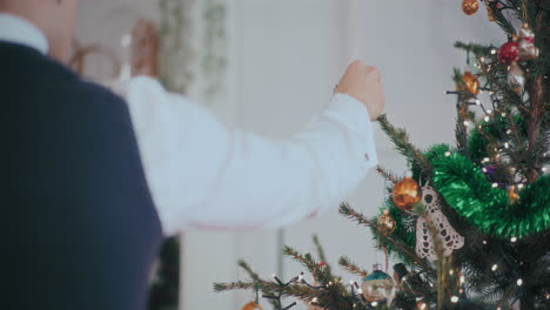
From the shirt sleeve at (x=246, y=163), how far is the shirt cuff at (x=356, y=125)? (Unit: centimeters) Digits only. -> 19.7
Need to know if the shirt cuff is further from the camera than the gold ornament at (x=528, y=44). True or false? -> false
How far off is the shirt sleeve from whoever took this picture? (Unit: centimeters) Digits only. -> 113.0
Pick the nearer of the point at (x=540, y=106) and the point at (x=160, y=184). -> point at (x=160, y=184)
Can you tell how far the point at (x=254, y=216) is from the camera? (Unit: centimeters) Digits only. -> 114.5
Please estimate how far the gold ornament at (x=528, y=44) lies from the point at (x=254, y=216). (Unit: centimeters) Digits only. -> 65.2
